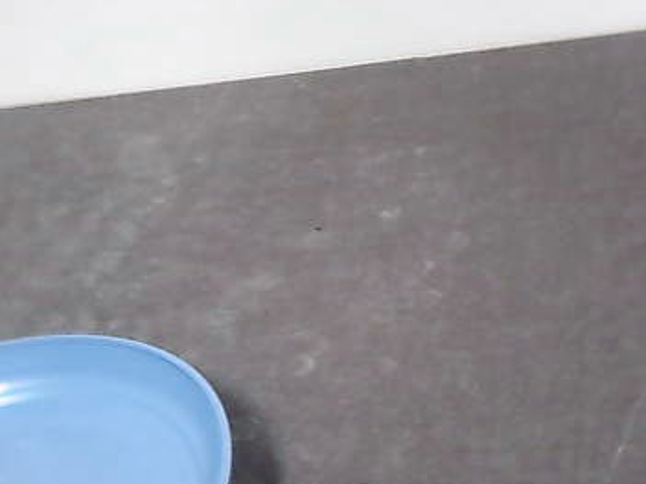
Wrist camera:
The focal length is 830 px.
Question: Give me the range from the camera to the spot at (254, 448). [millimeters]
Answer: 315 millimeters.

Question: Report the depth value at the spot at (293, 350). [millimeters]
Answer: 368 millimeters.

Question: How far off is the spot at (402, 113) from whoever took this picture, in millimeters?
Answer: 605 millimeters.

